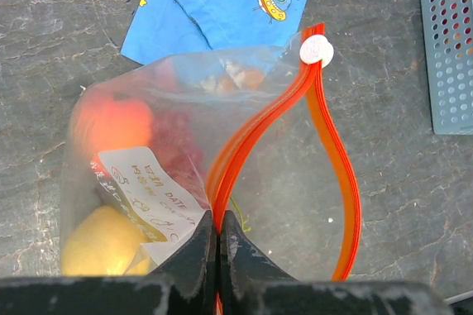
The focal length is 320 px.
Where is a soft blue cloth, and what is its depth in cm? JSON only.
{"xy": [214, 12], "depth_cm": 38.6}
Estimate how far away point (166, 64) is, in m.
0.36
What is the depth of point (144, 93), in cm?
34.4
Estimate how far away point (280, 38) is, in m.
0.40
